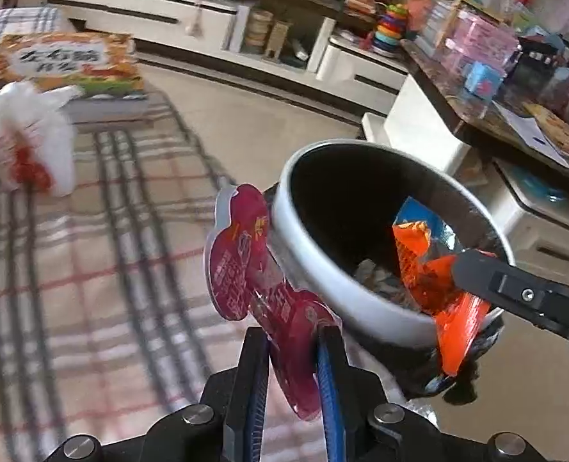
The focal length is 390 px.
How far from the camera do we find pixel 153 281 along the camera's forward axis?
0.666 ft

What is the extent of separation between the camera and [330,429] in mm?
78

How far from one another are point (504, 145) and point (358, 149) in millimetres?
665

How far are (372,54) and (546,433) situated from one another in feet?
4.858

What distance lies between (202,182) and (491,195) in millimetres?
1054

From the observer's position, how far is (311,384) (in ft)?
0.384

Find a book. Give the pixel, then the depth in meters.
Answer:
(70, 63), 0.313 meters

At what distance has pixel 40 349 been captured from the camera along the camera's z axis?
6.21 inches

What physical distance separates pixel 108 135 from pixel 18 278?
0.471 ft

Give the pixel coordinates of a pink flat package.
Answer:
[252, 274]

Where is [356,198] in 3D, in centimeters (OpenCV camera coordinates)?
(6.8, -3.1, 36.9)

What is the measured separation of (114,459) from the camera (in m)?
0.067

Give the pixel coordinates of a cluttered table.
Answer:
(531, 100)

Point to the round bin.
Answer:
(320, 241)

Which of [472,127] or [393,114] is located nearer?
[472,127]

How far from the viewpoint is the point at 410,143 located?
1176 millimetres

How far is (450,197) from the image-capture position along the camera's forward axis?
35.1cm

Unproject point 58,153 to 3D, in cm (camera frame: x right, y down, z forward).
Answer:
(-13.4, -4.6, 20.3)

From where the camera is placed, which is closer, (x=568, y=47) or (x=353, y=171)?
(x=353, y=171)

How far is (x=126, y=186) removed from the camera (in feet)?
0.807

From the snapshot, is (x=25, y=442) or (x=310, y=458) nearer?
(x=25, y=442)
